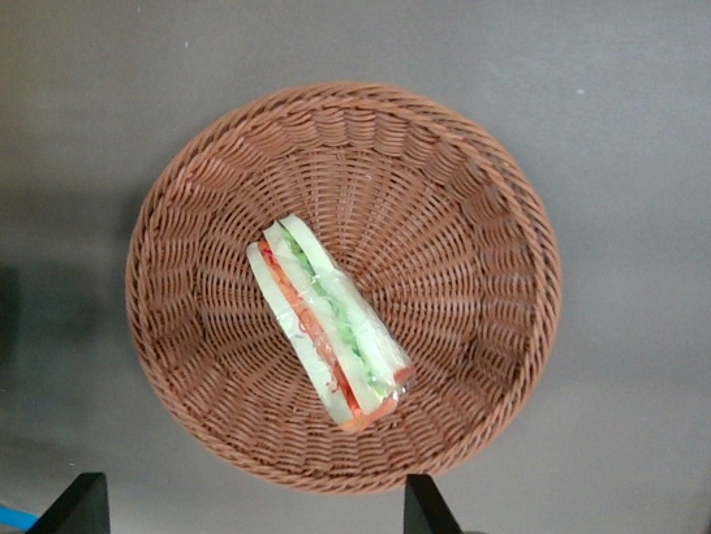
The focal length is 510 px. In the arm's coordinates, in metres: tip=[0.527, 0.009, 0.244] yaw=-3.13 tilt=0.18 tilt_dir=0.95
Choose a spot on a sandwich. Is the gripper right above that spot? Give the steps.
Sandwich: pixel (328, 323)
Where the gripper would land: (304, 324)
Gap right in the image ≈ 0.015 m
Gap up in the image ≈ 0.003 m
Image right, in the arm's axes = (cos(yaw), sin(yaw)) = (cos(-3.13), sin(-3.13)) = (-1.000, -0.012)
Image up, in the arm's axes = (-sin(yaw), cos(yaw)) = (0.012, -1.000)
Move = gap right × image right + gap up × image up = 0.015 × (-1.000, -0.012) + 0.003 × (0.012, -1.000) = (-0.015, -0.003) m
Target = tip + move = (0.527, 0.009) + (-0.015, -0.003) = (0.512, 0.006) m
Distance to move = √((-0.015)² + (-0.003)²) = 0.015 m
Lined up (within 0.02 m)? 0.015 < 0.02, so yes
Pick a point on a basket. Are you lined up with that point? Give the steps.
Basket: pixel (477, 196)
Where the gripper would land: (304, 324)
Gap right in the image ≈ 0.109 m
Gap up in the image ≈ 0.074 m
Image right, in the arm's axes = (cos(yaw), sin(yaw)) = (cos(-3.13), sin(-3.13)) = (-1.000, -0.012)
Image up, in the arm's axes = (-sin(yaw), cos(yaw)) = (0.012, -1.000)
Move = gap right × image right + gap up × image up = 0.109 × (-1.000, -0.012) + 0.074 × (0.012, -1.000) = (-0.108, -0.075) m
Target = tip + move = (0.527, 0.009) + (-0.108, -0.075) = (0.419, -0.066) m
Distance to move = √((-0.108)² + (-0.075)²) = 0.131 m
Lined up (within 0.02 m)? 0.131 ≥ 0.02, so no
